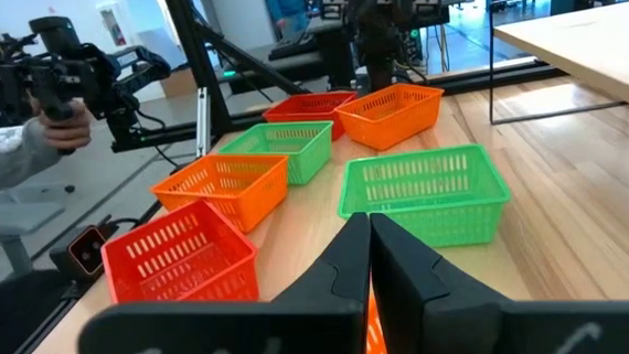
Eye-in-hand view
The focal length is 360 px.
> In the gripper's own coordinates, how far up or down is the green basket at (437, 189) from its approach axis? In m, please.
Down 0.112 m.
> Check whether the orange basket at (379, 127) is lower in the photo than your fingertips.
No.
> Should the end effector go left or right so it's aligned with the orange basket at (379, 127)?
Right.
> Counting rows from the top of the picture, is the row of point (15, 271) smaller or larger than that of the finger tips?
Larger.
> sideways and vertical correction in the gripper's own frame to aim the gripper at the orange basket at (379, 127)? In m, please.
Right 0.043 m and down 0.077 m.
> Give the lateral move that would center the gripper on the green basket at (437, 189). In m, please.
Right 0.097 m.
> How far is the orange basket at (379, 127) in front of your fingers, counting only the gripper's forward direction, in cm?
41.1 cm.
